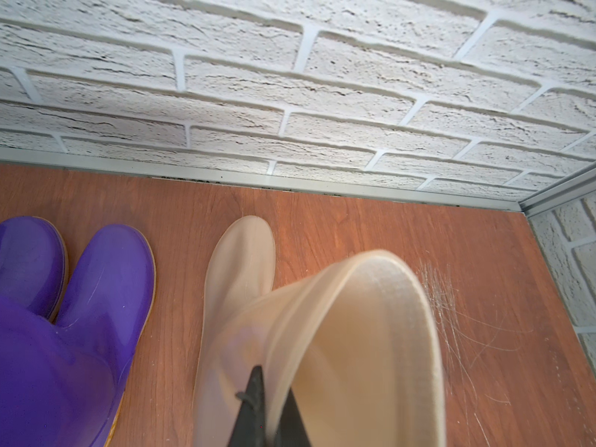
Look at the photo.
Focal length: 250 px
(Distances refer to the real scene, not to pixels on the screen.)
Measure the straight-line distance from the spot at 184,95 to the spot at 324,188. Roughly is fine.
26 centimeters
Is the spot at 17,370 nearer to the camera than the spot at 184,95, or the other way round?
The spot at 17,370
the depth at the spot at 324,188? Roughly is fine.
47 centimeters
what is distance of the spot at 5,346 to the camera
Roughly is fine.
11 centimeters
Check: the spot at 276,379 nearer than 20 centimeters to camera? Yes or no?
Yes
